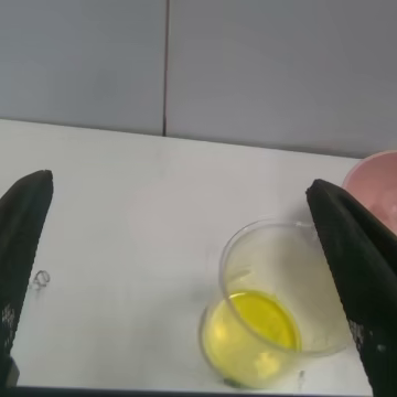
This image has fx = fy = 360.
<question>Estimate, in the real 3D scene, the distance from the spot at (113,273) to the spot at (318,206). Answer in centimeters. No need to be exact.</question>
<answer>About 22 cm, straight-line.</answer>
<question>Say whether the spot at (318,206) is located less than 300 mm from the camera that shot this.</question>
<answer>yes</answer>
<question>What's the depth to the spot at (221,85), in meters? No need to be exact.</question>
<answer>Maybe 0.36 m.</answer>
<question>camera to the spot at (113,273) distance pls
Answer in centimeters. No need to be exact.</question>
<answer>About 30 cm from the camera.</answer>
